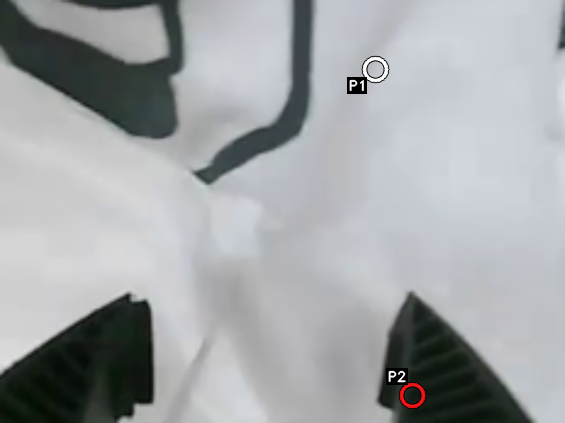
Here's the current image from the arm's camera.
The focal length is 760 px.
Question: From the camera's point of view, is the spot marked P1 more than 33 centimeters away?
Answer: no

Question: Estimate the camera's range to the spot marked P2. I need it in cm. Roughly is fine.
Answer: 11 centimeters

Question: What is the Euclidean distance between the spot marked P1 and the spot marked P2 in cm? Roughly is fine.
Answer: 6 centimeters

